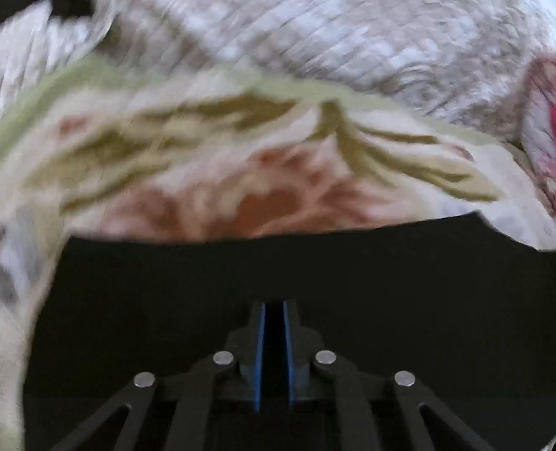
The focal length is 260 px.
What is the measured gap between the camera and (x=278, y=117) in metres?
0.26

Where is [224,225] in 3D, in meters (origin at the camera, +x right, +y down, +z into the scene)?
(-0.035, 0.000, 0.165)

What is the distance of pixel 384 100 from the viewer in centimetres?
32.5

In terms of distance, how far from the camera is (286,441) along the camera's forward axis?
74 millimetres

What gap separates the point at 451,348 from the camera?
10.7 cm

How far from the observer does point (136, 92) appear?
26.1cm

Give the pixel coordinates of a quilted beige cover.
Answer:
[338, 16]

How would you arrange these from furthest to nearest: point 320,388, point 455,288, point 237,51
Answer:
point 237,51 → point 455,288 → point 320,388

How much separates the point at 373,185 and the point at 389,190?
0.02m

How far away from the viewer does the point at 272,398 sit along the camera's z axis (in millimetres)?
87

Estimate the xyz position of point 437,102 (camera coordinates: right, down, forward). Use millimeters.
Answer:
(296, -232, 367)

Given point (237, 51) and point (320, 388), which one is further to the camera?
point (237, 51)

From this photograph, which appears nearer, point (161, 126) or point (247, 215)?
point (247, 215)

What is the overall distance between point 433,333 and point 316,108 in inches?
10.05

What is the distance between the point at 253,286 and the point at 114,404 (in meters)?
0.09

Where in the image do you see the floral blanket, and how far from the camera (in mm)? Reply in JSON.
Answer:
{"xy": [234, 171], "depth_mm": 203}

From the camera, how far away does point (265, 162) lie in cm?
20.9

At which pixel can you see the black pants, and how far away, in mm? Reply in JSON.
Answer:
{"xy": [359, 288], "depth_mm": 128}

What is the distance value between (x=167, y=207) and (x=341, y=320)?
0.14m

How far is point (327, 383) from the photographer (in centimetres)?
6.5
